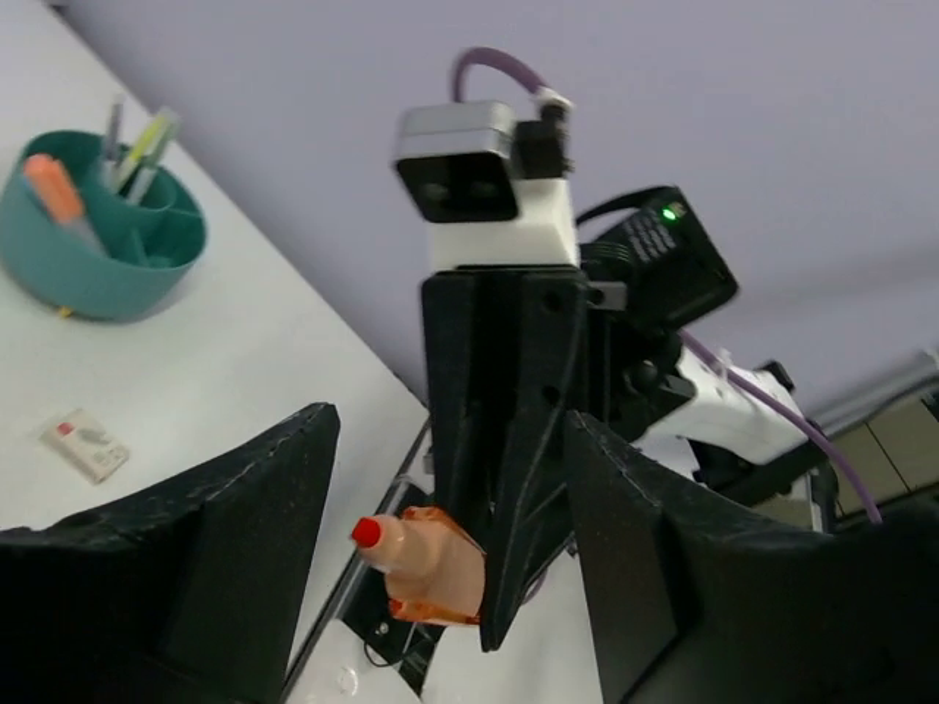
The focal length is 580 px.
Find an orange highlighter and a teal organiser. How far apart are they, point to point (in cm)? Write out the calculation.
Orange highlighter: pixel (50, 182), depth ≈ 40.2 cm
Teal organiser: pixel (154, 238), depth ≈ 52.4 cm
Offset across the image ≈ 1.6 cm
Depth offset = 52.4 - 40.2 = 12.2 cm
Distance = sqrt(offset across the image^2 + depth offset^2) = sqrt(1.6^2 + 12.2^2) = 12.3 cm
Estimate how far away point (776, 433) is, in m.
0.450
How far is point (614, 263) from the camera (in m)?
0.281
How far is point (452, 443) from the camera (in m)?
0.203
